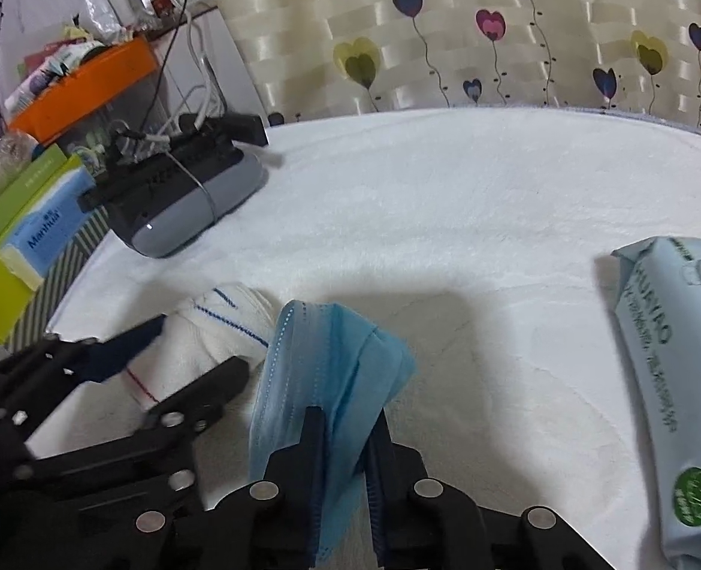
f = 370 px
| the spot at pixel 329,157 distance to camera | 32 centimeters |
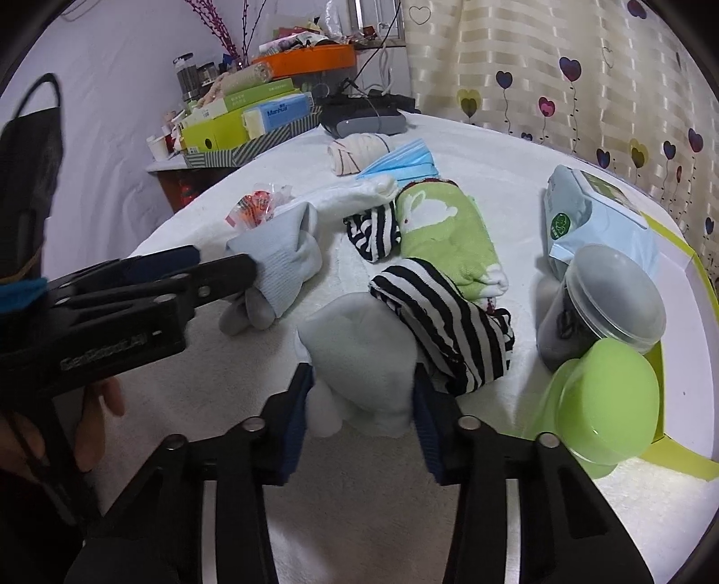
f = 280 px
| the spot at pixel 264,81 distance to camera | 49 centimeters |
